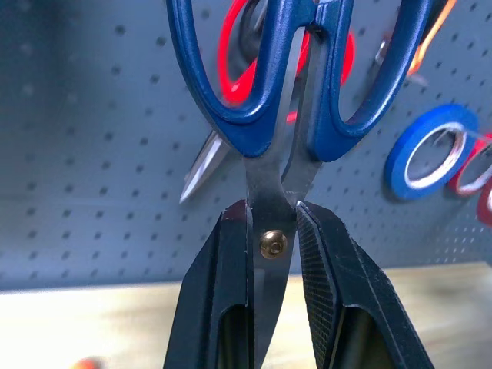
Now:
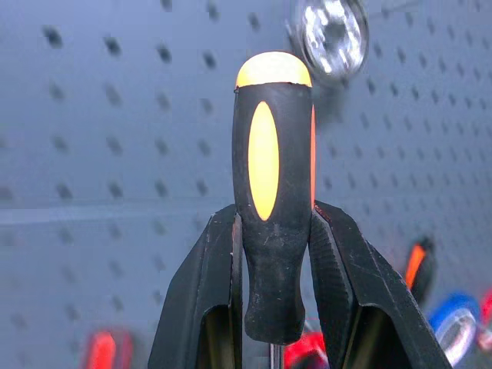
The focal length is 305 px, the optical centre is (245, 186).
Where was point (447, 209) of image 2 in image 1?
out of view
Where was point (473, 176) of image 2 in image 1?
out of view
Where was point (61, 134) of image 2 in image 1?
out of view
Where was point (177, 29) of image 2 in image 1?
out of view
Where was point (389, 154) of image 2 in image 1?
out of view
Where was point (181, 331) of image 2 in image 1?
on the gripper
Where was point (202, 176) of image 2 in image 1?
out of view
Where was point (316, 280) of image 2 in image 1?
on the gripper
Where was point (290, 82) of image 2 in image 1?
out of view
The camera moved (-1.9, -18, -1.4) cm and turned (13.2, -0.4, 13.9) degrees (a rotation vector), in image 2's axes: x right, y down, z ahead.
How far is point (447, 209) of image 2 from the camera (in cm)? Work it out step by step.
In image 1: out of view, so can't triangulate
Estimated depth ≈ 29.8 cm
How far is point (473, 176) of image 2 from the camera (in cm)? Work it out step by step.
In image 1: out of view, so can't triangulate
Estimated depth ≈ 30.2 cm
